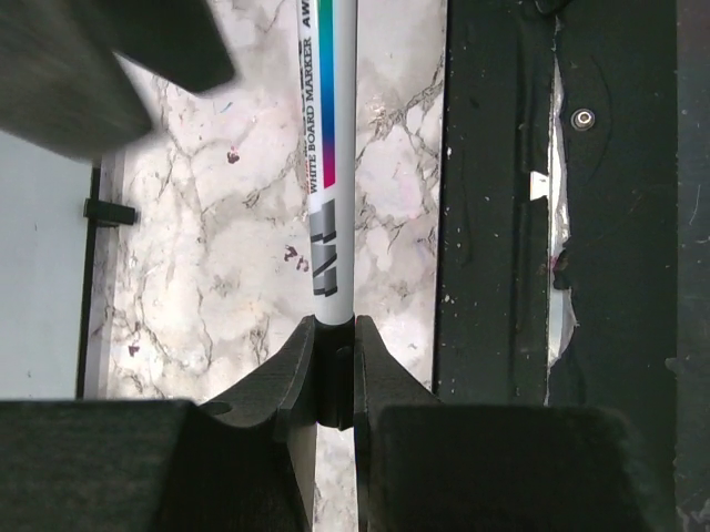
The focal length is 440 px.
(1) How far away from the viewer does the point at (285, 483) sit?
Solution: Somewhere near 68 mm.
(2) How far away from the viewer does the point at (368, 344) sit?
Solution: Somewhere near 114 mm.
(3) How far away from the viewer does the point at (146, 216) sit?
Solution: Somewhere near 309 mm.
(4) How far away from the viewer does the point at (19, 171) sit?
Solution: Somewhere near 261 mm.
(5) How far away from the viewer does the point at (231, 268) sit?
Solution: Somewhere near 290 mm.
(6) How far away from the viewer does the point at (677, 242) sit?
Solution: Somewhere near 227 mm.
